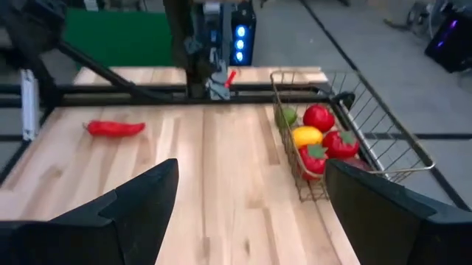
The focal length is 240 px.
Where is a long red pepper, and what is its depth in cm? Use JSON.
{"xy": [114, 129], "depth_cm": 52.2}
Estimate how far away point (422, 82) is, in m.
2.375
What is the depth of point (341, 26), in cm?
324.2
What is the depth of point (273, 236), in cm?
40.5
